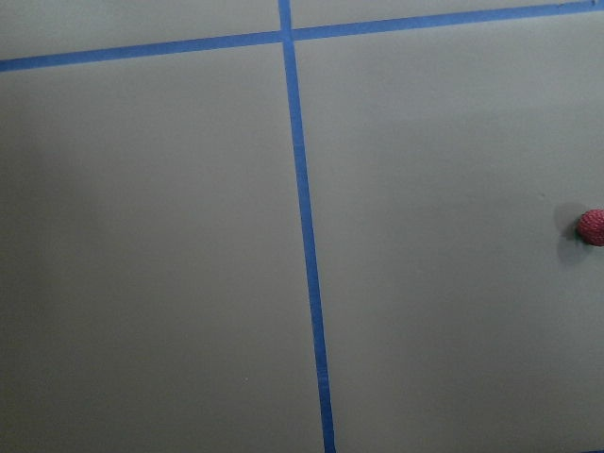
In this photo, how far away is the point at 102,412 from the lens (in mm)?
381

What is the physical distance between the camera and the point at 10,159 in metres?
0.372

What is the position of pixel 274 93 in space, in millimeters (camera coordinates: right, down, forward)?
(-24, -114, 371)

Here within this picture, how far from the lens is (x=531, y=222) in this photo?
37.8 centimetres

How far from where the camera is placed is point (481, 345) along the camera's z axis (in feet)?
1.251

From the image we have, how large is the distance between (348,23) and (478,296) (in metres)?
0.258

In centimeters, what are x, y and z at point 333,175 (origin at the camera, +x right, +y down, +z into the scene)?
(2.7, -4.6, 37.5)

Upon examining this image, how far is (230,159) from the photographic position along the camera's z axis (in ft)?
1.225

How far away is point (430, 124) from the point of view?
0.373 meters

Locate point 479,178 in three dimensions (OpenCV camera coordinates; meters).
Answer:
(0.152, -0.043, 0.376)

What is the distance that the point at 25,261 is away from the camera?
376 millimetres

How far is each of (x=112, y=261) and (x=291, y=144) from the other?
0.183 m

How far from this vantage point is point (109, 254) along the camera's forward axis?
376 millimetres

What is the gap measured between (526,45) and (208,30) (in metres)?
0.269

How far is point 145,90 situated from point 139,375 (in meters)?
0.244

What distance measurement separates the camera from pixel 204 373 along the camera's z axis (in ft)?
1.248

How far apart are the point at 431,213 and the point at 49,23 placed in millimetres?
361

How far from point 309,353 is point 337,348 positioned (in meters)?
0.025
